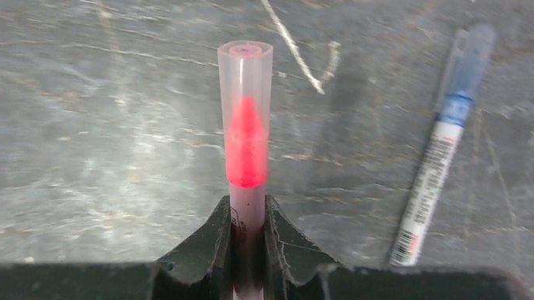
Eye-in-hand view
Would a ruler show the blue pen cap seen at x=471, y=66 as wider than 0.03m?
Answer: No.
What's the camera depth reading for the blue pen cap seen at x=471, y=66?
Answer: Around 0.150m.
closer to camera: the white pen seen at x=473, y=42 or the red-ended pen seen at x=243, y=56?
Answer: The red-ended pen.
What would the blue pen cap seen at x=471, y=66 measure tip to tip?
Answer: Around 0.034m.
